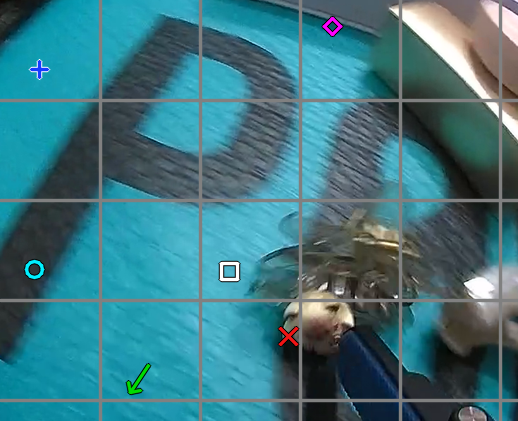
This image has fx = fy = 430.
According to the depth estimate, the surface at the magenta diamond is 226 millimetres from the camera.
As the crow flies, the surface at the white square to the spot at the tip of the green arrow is 49 millimetres.
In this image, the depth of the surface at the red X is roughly 128 millimetres.
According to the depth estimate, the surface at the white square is 138 millimetres from the camera.
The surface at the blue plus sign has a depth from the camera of 168 millimetres.
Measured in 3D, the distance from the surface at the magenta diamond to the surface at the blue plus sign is 157 millimetres.
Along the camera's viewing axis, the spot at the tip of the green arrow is 111 millimetres out.
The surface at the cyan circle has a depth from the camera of 123 millimetres.
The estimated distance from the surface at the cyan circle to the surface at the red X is 82 millimetres.
